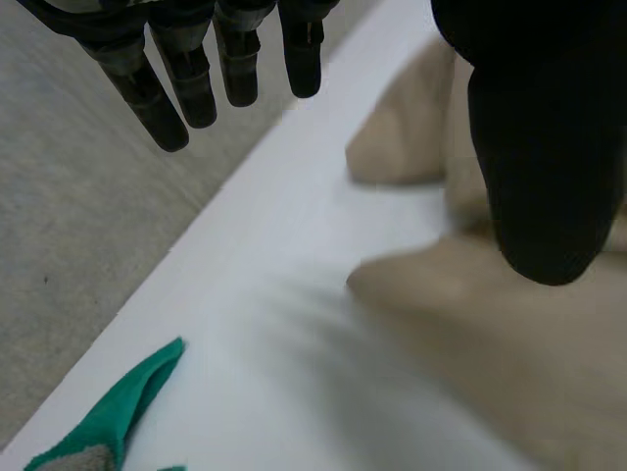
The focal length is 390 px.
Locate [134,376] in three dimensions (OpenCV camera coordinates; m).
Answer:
(-0.171, 0.131, 0.363)

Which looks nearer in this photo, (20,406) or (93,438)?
(93,438)

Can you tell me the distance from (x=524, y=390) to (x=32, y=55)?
588mm

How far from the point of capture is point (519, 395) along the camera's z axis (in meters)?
0.19

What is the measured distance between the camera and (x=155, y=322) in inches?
18.01

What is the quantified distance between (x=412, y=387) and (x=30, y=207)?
490 mm

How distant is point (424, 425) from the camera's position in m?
0.21

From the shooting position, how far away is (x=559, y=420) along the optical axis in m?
0.17

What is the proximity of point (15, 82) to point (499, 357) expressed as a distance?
0.56 m

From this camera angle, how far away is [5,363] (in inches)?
18.56

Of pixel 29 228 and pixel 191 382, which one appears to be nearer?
pixel 191 382

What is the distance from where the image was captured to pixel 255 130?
66.2 centimetres

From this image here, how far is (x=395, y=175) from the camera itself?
0.36m

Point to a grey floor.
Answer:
(88,215)

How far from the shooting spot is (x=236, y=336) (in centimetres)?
34.9

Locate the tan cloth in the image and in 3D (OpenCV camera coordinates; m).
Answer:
(510, 354), at (0.102, 0.060, 0.198)

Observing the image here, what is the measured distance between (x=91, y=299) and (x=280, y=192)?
0.992ft

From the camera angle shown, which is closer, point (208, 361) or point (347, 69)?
point (208, 361)

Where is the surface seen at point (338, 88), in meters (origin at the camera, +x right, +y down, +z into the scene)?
(0.039, -0.240, 0.614)
